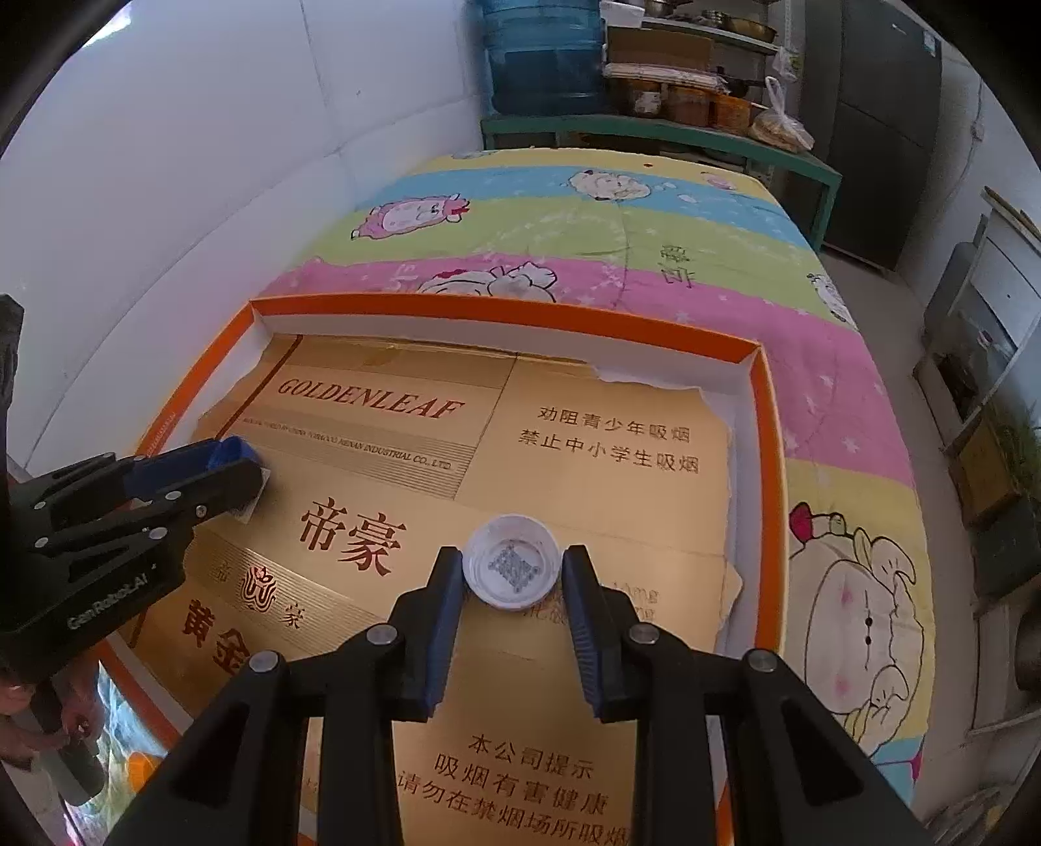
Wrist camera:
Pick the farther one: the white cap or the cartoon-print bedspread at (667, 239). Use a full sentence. In terms of distance to the camera, between the white cap and the cartoon-print bedspread the larger belongs to the cartoon-print bedspread.
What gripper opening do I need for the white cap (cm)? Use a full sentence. The real width of the white cap is roughly 3.1 cm.
